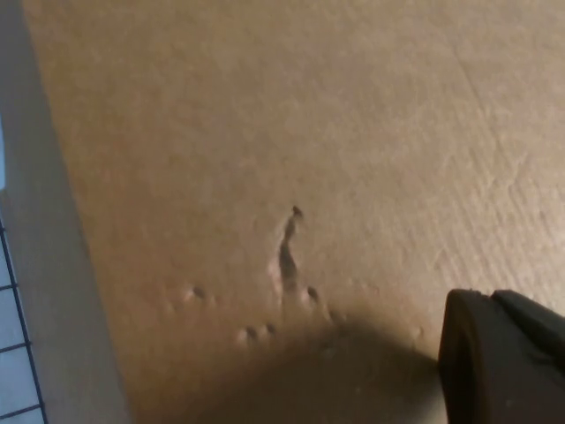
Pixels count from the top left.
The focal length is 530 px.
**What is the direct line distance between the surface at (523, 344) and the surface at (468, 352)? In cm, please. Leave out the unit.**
0.9

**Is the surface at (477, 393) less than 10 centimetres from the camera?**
yes

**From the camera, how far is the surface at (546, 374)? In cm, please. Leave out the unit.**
8.3

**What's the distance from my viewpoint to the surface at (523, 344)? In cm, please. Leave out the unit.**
9.2

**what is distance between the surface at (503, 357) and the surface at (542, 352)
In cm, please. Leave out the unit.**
0.8

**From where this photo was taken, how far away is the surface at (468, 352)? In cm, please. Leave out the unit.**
9.6

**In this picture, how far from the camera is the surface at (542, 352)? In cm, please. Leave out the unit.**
9.0

